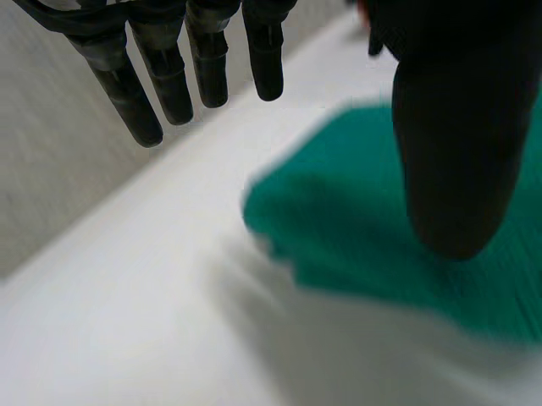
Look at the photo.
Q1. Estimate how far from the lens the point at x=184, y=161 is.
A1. 0.595 meters

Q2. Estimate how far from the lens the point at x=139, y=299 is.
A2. 0.321 meters

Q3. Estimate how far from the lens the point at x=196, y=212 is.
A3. 0.403 meters

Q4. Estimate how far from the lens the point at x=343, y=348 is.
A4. 0.192 meters

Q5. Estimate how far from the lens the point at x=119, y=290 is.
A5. 0.352 meters

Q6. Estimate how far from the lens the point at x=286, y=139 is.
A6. 0.428 meters

